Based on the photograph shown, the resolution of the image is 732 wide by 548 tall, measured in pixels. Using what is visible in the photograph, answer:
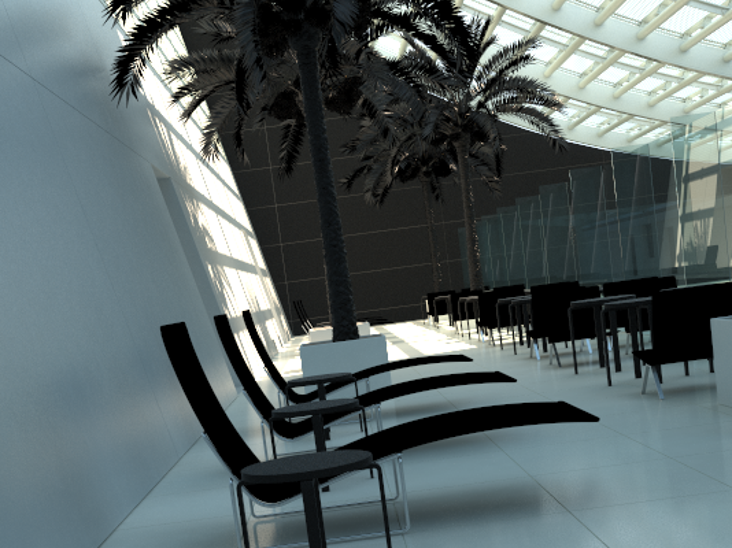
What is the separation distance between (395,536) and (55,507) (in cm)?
170

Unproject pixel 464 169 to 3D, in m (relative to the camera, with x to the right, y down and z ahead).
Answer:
(2.20, -2.31, 27.52)

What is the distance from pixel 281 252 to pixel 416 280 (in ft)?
14.5

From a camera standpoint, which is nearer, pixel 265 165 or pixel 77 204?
pixel 77 204

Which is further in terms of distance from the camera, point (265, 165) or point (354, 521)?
point (265, 165)

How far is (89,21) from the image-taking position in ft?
50.1

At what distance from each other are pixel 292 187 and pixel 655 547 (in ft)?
113

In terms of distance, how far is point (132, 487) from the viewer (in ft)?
25.2

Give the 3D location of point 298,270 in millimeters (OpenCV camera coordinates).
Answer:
(-2192, -75, 38813)

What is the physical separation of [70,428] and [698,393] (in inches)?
212

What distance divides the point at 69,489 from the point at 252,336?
4886 millimetres

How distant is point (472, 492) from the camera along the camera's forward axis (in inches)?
260

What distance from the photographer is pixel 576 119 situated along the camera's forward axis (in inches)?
1469

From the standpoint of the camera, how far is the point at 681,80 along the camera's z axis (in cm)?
2962

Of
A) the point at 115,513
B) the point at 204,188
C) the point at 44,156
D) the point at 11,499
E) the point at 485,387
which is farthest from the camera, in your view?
the point at 204,188

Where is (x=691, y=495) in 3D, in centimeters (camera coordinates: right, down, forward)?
(159, 108, 577)

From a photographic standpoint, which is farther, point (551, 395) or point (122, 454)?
point (551, 395)

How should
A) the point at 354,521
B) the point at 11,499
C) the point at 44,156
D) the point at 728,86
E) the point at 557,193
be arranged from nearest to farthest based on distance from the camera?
the point at 11,499 < the point at 354,521 < the point at 44,156 < the point at 557,193 < the point at 728,86

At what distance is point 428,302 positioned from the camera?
1284 inches

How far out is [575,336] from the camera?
542 inches

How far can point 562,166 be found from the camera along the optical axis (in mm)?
39139

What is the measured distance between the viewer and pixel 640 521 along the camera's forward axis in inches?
210

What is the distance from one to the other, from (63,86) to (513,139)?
95.0ft
